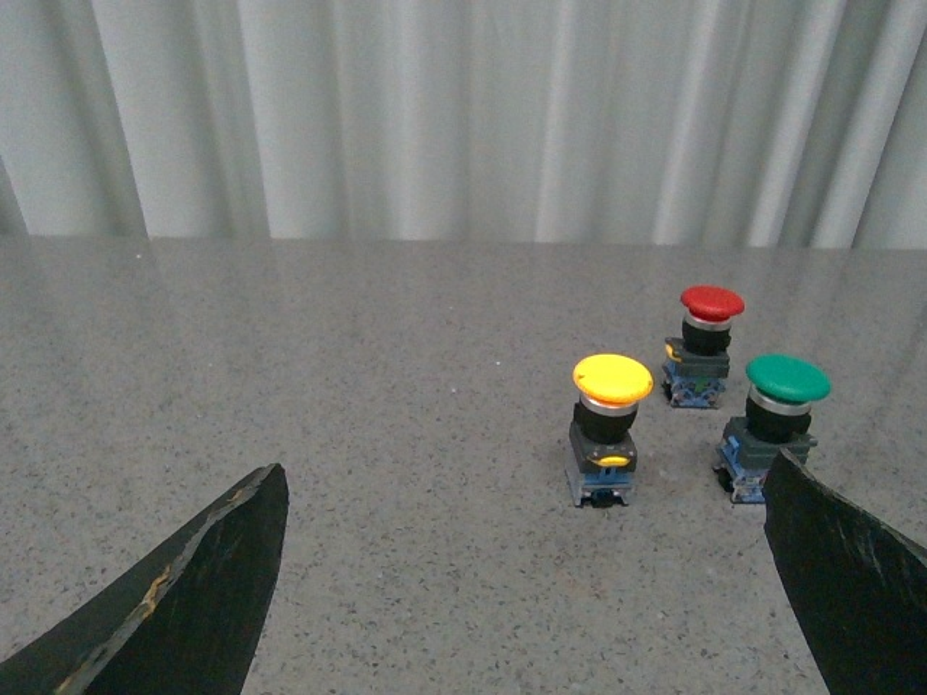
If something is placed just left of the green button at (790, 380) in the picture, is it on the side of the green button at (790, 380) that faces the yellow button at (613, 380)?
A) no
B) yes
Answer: B
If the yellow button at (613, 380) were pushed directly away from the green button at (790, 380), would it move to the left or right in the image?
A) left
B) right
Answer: A
